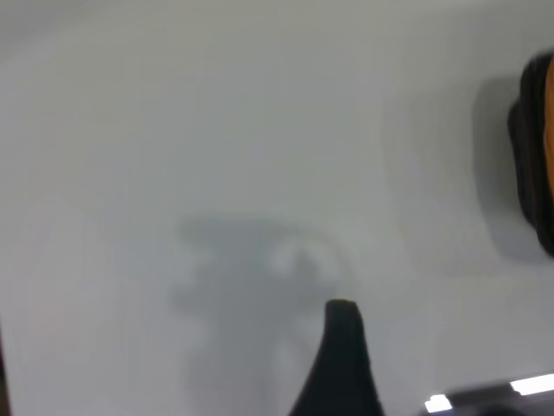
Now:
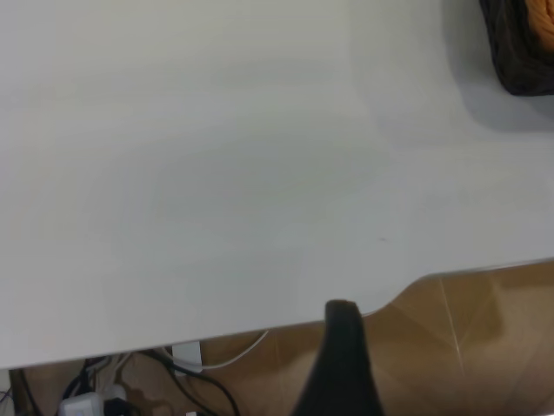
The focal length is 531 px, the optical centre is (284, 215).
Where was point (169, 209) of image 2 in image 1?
[237, 349]
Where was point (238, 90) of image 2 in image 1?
[288, 233]
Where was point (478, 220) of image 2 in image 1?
[501, 347]
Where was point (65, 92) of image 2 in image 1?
[135, 244]
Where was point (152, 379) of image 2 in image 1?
hidden
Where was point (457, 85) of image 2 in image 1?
[485, 219]
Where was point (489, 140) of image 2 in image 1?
[512, 272]
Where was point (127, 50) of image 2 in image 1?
[185, 199]
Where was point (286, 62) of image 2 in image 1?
[329, 202]
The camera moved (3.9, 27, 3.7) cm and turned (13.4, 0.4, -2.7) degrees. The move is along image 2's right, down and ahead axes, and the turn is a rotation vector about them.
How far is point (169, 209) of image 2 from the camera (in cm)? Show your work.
In image 1: (237, 349)
Lens distortion: small
With the camera's turn undone = (237, 349) rotated by (-13.4, -0.4, 2.7) degrees = (219, 489)
Disparity in y = 489 − 209 = 280 px
Pixels from centre = 489 − 215 = 274 px
Depth = (focal length × move down − pixels from centre × move ahead) / disparity = (531 × 27 − 274 × 3.7) / 280 = (14337 − 1013.8) / 280 = 13323.2 / 280 = 47.6 cm
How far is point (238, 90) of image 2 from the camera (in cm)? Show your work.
In image 1: (288, 233)
Lens distortion: small
With the camera's turn undone = (288, 233) rotated by (-13.4, -0.4, 2.7) degrees = (280, 361)
Disparity in y = 361 − 90 = 271 px
Pixels from centre = 361 − 215 = 146 px
Depth = (focal length × move down − pixels from centre × move ahead) / disparity = (531 × 27 − 146 × 3.7) / 271 = (14337 − 540.2) / 271 = 13796.8 / 271 = 50.9 cm
